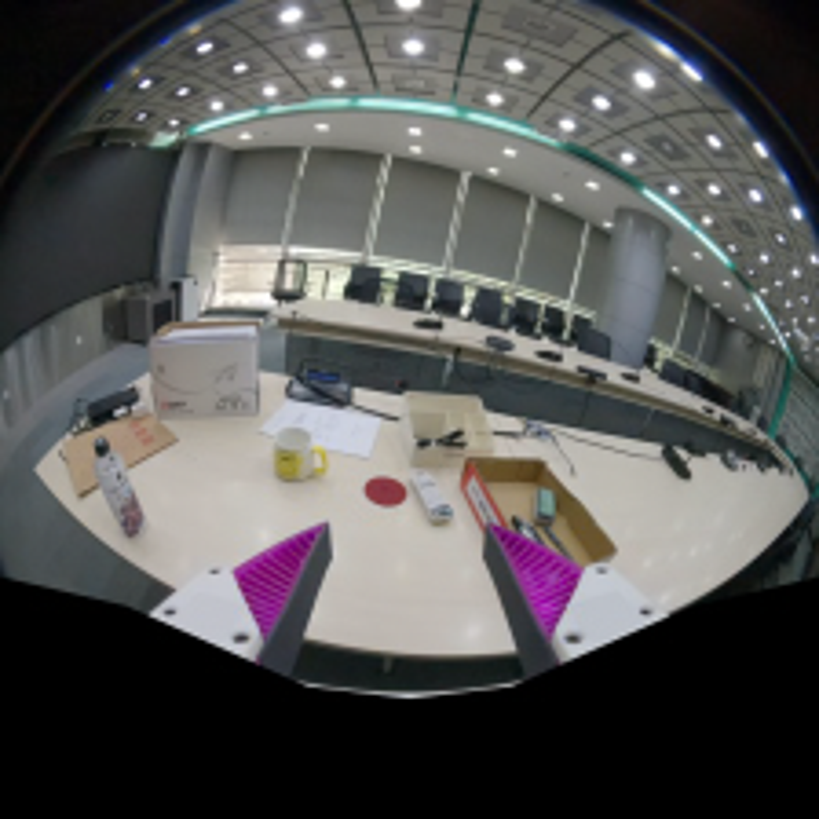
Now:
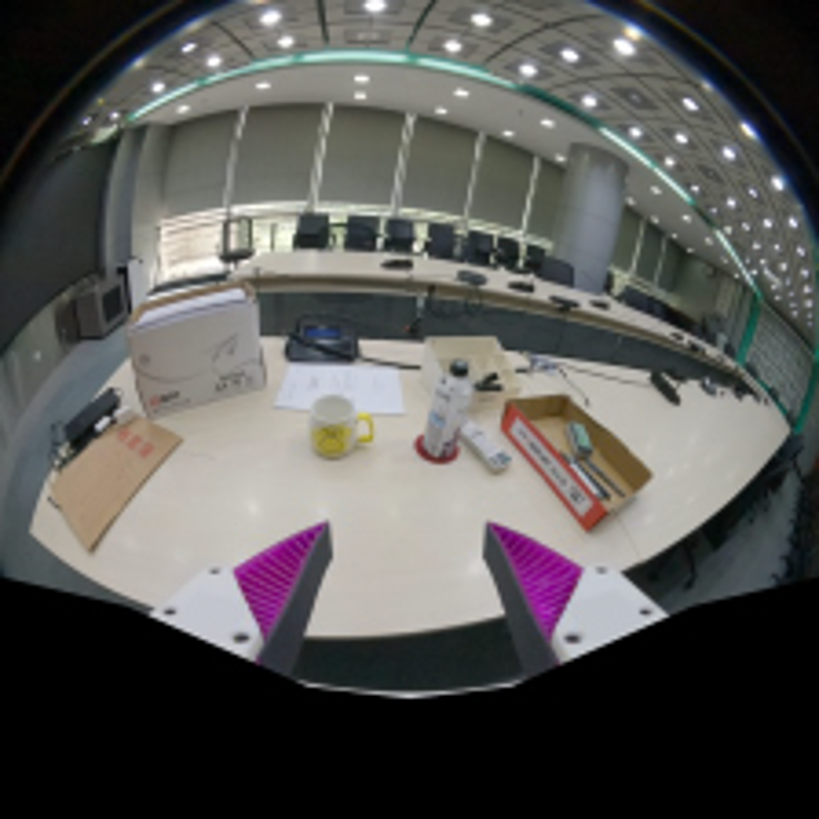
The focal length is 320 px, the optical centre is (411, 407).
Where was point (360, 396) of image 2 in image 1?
[336, 436]
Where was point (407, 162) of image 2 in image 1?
[461, 222]
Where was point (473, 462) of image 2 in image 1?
[417, 510]
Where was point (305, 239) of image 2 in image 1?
[355, 290]
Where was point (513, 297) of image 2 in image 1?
[538, 366]
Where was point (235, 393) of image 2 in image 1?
[232, 414]
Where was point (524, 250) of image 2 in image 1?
[569, 320]
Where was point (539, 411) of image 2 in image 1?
[508, 474]
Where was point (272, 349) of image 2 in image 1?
[274, 383]
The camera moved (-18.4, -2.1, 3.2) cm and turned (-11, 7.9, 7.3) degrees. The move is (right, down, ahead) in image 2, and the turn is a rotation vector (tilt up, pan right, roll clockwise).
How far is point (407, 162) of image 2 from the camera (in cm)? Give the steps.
Same point in image 1: (461, 222)
Lens distortion: too large to triangulate
Depth ≈ 413.7 cm
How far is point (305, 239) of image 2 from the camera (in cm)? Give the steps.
Same point in image 1: (355, 290)
Lens distortion: too large to triangulate
Depth ≈ 391.2 cm
